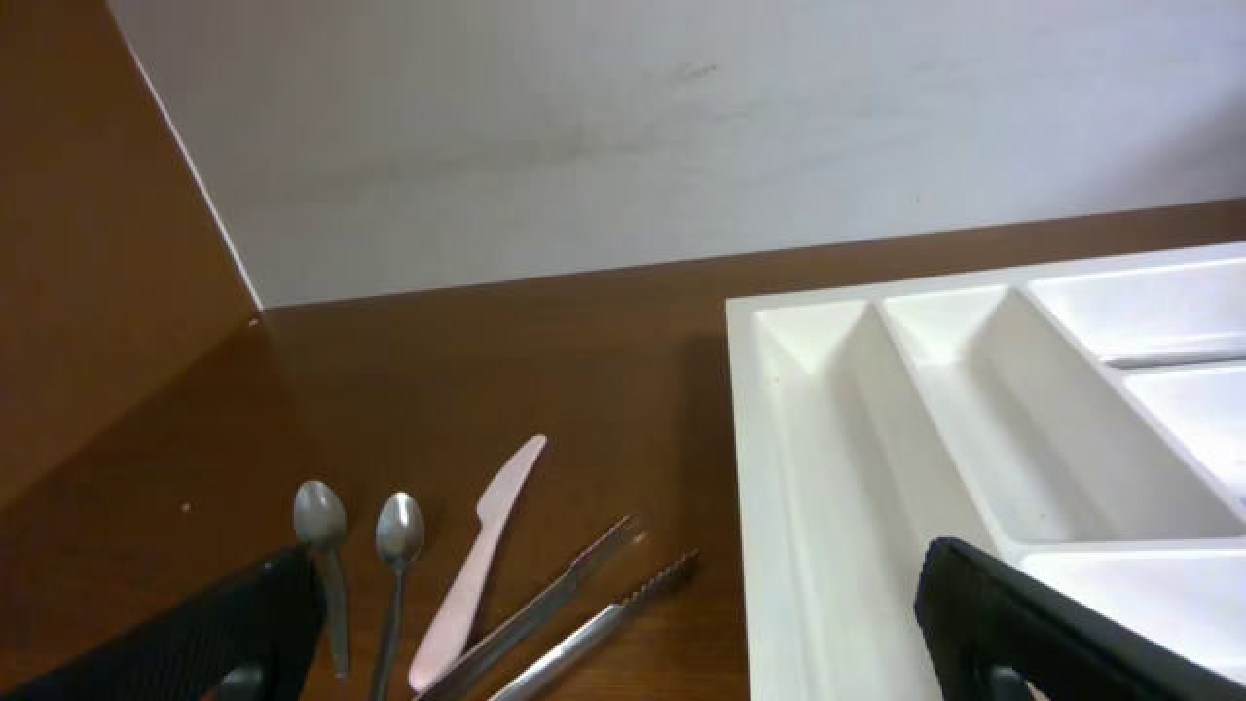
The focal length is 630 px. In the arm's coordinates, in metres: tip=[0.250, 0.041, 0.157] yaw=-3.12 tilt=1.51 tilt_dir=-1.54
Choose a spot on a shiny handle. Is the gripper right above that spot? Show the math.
Shiny handle: at (386, 649)
Where the gripper would land: below the image
Error right in the image ≈ -0.141 m
Error up in the image ≈ 0.118 m
Image right, in the arm's axes = (cos(yaw), sin(yaw)) = (cos(-3.12), sin(-3.12)) = (-1.000, -0.022)
Image up, in the arm's axes = (-sin(yaw), cos(yaw)) = (0.022, -1.000)
Move = error right × image right + error up × image up = -0.141 × (-1.000, -0.022) + 0.118 × (0.022, -1.000) = (0.144, -0.115) m
Goal = tip + move = (0.250, 0.041) + (0.144, -0.115) = (0.394, -0.074) m
Distance to move = √(0.144² + (-0.115)²) = 0.184 m
Lined up (within 0.02 m)? 0.184 ≥ 0.02, so no
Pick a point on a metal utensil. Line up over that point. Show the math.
Metal utensil: at (616, 614)
Where the gripper would land: below the image
Error right in the image ≈ -0.031 m
Error up in the image ≈ 0.121 m
Image right, in the arm's axes = (cos(yaw), sin(yaw)) = (cos(-3.12), sin(-3.12)) = (-1.000, -0.022)
Image up, in the arm's axes = (-sin(yaw), cos(yaw)) = (0.022, -1.000)
Move = error right × image right + error up × image up = -0.031 × (-1.000, -0.022) + 0.121 × (0.022, -1.000) = (0.034, -0.120) m
Goal = tip + move = (0.250, 0.041) + (0.034, -0.120) = (0.284, -0.079) m
Distance to move = √(0.034² + (-0.120)²) = 0.125 m
Lined up before moving (within 0.02 m)? 0.125 ≥ 0.02, so no
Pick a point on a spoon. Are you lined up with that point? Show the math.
Spoon: at (318, 505)
Where the gripper would land: below the image
Error right in the image ≈ -0.206 m
Error up in the image ≈ 0.204 m
Image right, in the arm's axes = (cos(yaw), sin(yaw)) = (cos(-3.12), sin(-3.12)) = (-1.000, -0.022)
Image up, in the arm's axes = (-sin(yaw), cos(yaw)) = (0.022, -1.000)
Move = error right × image right + error up × image up = -0.206 × (-1.000, -0.022) + 0.204 × (0.022, -1.000) = (0.210, -0.199) m
Goal = tip + move = (0.250, 0.041) + (0.210, -0.199) = (0.460, -0.158) m
Distance to move = √(0.210² + (-0.199)²) = 0.289 m
Lined up (within 0.02 m)? 0.289 ≥ 0.02, so no
